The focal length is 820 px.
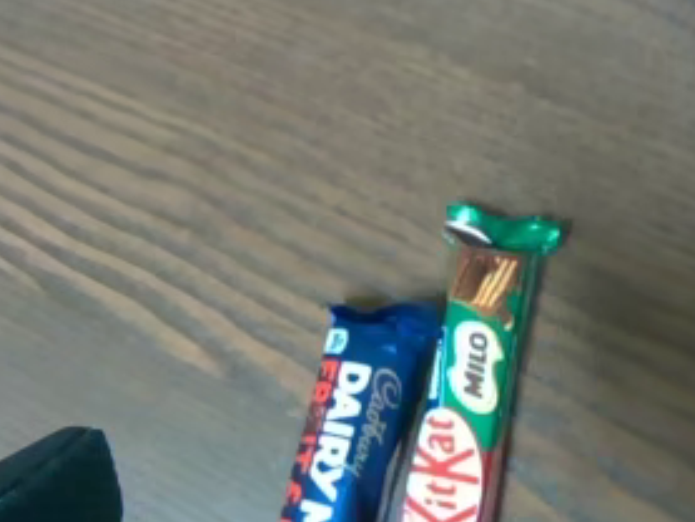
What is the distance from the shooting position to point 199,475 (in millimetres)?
282

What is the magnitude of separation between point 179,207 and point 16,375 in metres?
0.078

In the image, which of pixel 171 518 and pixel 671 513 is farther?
pixel 171 518

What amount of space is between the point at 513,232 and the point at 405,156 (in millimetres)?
56

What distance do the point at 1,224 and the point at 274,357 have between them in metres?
0.119

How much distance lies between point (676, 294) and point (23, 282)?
0.762ft

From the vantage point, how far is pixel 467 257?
0.266 meters

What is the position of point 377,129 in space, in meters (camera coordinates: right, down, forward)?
(0.012, -0.050, 0.310)

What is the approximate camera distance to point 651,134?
0.288 metres

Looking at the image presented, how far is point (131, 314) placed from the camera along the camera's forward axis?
1.000ft

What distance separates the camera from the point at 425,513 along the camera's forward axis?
24.5 centimetres

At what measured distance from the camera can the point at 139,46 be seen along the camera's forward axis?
1.124 feet

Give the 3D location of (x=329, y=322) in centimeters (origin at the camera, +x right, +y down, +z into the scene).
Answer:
(-0.5, 2.1, 28.9)

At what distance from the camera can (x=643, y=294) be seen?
0.887 feet

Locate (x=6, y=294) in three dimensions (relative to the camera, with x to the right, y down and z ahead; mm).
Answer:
(-120, 11, 317)

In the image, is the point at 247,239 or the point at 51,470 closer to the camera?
the point at 51,470

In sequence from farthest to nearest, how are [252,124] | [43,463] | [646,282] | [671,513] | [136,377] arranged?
[252,124]
[136,377]
[646,282]
[671,513]
[43,463]

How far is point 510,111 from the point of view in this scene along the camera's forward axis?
0.302m

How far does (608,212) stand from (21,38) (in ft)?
0.818

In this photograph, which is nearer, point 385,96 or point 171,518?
point 171,518

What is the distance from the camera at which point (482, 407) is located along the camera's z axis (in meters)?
0.250

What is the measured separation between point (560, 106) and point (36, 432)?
21.6cm

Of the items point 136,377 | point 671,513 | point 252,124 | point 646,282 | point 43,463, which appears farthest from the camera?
point 252,124
